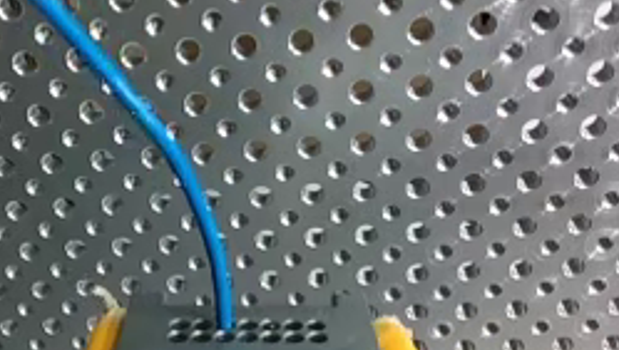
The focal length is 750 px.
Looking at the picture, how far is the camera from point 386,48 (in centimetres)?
26.6

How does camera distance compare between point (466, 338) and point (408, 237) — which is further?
point (466, 338)

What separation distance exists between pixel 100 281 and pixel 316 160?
108 millimetres

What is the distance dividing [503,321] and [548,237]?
4.3 centimetres

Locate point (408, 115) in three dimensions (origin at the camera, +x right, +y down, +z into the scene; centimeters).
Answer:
(3.6, -2.1, 27.7)

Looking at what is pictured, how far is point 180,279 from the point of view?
0.315 metres

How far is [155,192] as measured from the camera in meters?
0.292

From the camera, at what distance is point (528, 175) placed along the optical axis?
0.293 meters

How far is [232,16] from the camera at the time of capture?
0.260m

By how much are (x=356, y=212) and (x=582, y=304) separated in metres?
0.102

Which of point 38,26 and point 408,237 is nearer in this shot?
point 38,26

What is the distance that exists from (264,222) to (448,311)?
0.287ft

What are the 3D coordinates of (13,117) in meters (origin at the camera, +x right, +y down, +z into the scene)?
(-0.112, -0.022, 0.277)

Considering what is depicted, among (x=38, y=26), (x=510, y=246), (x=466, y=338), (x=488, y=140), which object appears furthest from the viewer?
(x=466, y=338)

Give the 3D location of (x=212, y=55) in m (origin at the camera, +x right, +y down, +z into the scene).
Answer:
(-0.034, -0.042, 0.266)

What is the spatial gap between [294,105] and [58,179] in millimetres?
98

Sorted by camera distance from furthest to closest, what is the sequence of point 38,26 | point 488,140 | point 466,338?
1. point 466,338
2. point 488,140
3. point 38,26

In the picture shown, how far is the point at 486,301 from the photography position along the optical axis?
1.035 ft

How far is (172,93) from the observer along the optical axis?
273mm

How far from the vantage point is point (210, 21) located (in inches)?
10.38

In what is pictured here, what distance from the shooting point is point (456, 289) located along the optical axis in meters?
0.312

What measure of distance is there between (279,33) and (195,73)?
0.033 metres
